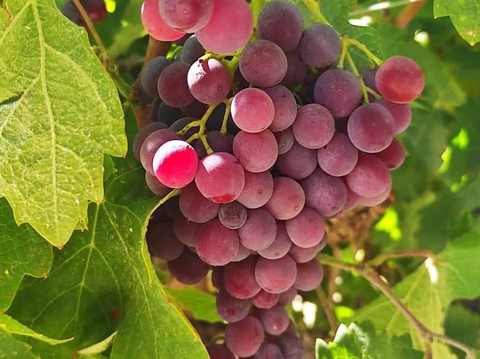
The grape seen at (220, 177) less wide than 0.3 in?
nope
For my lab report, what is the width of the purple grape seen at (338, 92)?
approximately 0.8 in
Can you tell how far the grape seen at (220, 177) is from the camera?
approximately 12.6 in
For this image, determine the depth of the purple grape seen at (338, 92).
approximately 13.6 in
